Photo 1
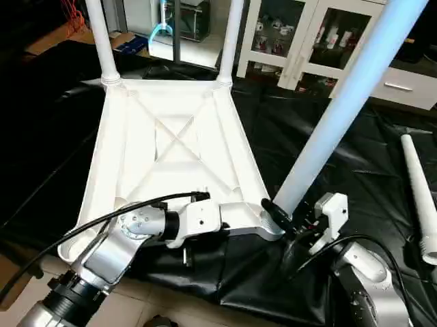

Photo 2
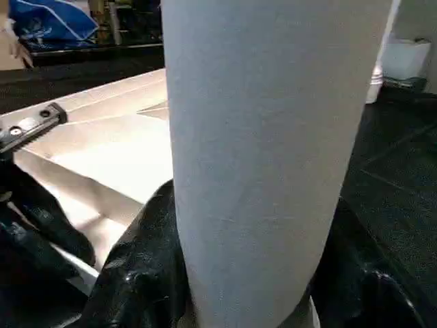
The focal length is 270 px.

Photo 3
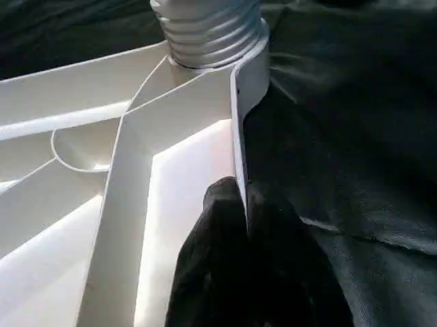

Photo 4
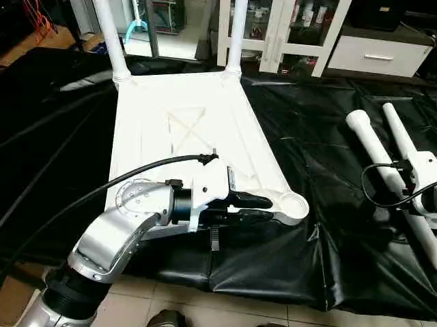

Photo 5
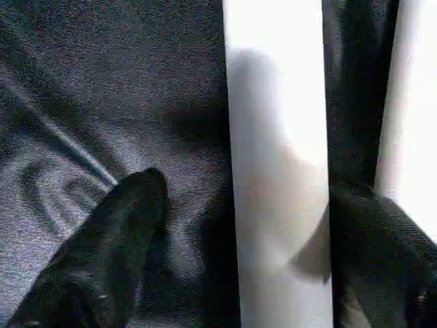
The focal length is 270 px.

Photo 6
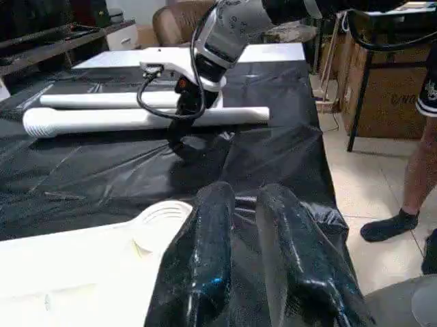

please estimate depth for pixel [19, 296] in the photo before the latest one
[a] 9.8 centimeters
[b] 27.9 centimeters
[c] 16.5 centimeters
[a] 9.8 centimeters

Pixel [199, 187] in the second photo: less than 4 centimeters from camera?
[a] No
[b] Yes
[a] No

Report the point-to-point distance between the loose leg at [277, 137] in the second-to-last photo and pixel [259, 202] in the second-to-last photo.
2.0 centimeters

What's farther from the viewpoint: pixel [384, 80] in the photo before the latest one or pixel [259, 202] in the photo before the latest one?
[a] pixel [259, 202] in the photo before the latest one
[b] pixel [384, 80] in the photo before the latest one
[b] pixel [384, 80] in the photo before the latest one

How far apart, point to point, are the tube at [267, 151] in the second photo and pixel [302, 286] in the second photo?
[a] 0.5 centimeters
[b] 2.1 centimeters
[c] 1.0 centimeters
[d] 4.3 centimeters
[d] 4.3 centimeters

